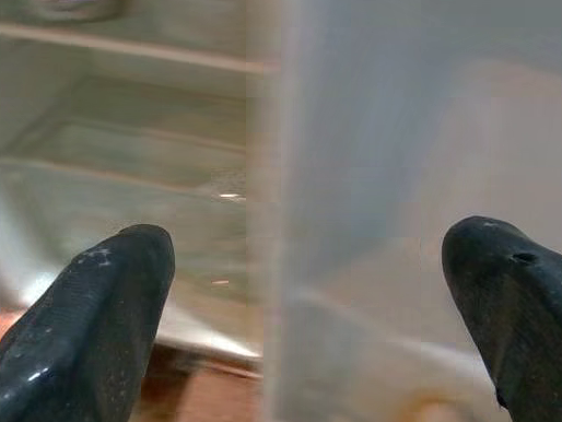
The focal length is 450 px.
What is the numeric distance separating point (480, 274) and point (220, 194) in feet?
1.58

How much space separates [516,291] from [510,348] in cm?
1.0

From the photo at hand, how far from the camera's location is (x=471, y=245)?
3.55 inches

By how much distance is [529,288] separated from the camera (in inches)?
2.78

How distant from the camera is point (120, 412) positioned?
0.07 m

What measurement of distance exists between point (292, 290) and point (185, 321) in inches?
17.13

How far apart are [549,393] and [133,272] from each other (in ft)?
0.22

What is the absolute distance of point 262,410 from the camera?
0.41 metres

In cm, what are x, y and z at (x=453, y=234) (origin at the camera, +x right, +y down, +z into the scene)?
(3.8, 0.5, 9.8)

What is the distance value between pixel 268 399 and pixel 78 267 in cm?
35.8

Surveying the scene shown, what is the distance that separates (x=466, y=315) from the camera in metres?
0.09

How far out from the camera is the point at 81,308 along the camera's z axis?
0.06 m

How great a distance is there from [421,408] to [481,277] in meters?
0.38

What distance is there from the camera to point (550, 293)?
6.7cm

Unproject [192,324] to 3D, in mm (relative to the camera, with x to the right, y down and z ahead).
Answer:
(-133, 171, 671)

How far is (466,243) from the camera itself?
9.2cm

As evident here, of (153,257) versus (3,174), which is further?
(3,174)

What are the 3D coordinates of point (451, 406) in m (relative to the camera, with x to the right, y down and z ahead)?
(0.151, 0.173, 0.389)

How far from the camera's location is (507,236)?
0.09 meters
